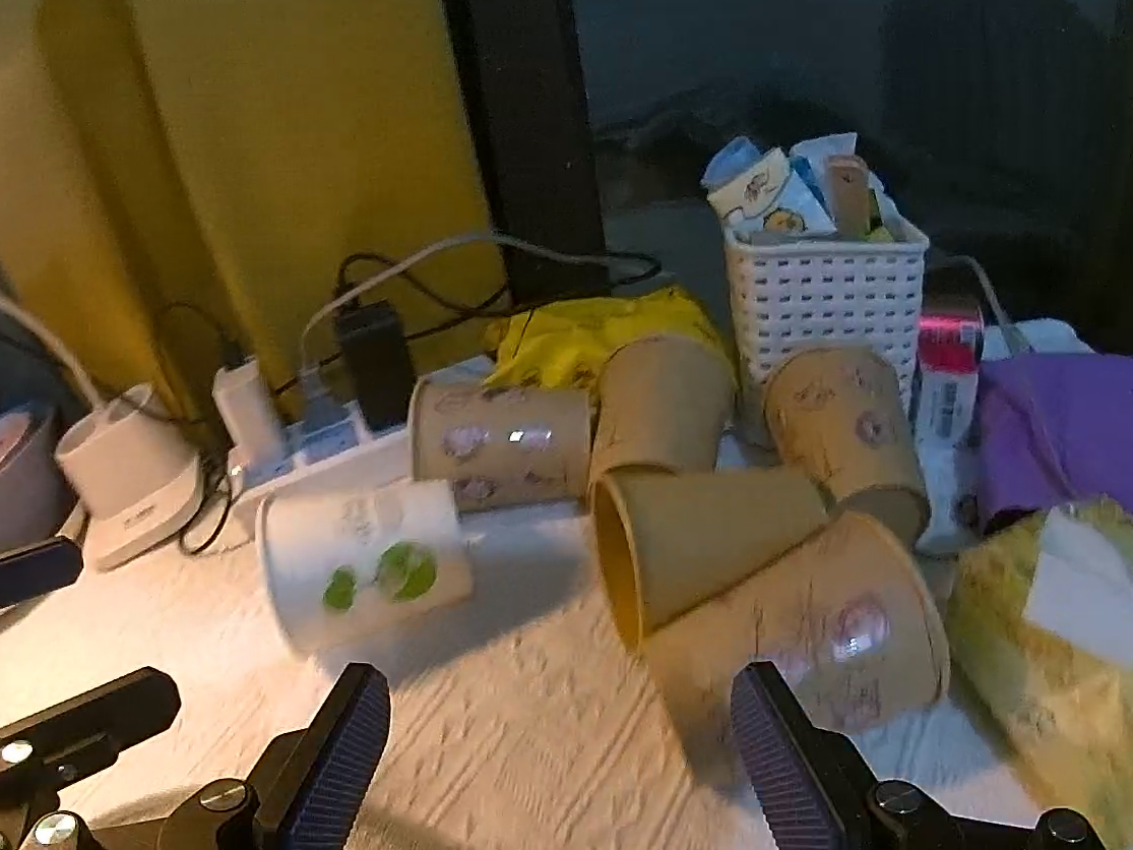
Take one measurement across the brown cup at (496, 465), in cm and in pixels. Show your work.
Actual size ≈ 5.7 cm
Endpoints: (494, 507), (502, 388)
Size in pixels = √((502 − 494)² + (507 − 388)²) = 119 px
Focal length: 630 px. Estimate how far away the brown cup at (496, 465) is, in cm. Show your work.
Distance from the camera = focal length × actual size / size in pixels = 630 × 5.7 / 119 = 30.2 cm
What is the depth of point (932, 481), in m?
0.28
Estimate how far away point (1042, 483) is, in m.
0.23
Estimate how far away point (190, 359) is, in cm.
35.8
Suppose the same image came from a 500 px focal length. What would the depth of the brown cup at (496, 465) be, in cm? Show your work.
Distance from the camera = focal length × actual size / size in pixels = 500 × 5.7 / 119 = 23.9 cm
